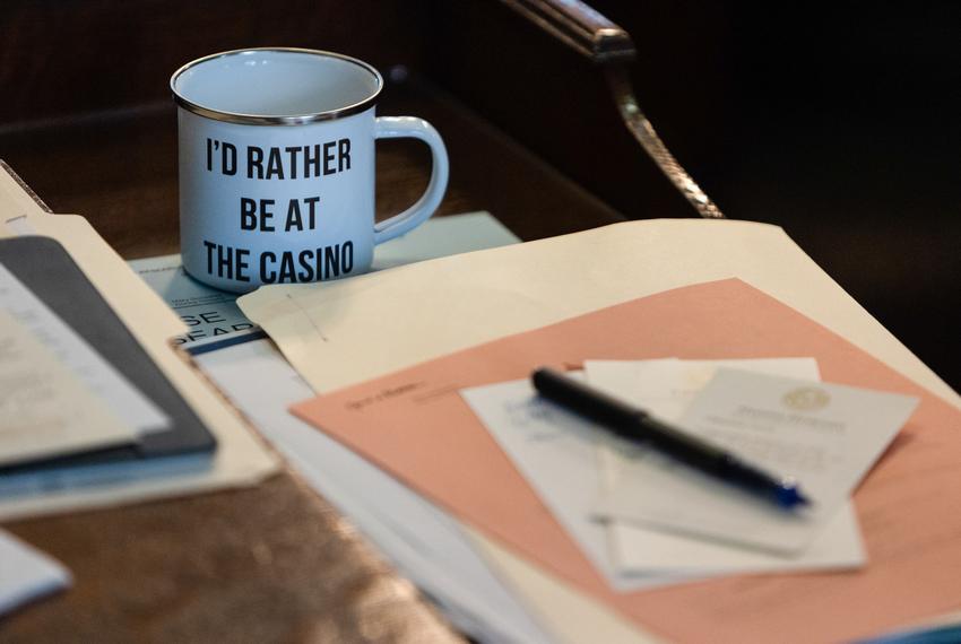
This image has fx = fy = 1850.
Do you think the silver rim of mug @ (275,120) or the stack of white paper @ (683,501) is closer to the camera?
The stack of white paper
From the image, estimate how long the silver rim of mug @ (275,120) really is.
9.1 cm
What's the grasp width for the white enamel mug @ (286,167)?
11.9 cm
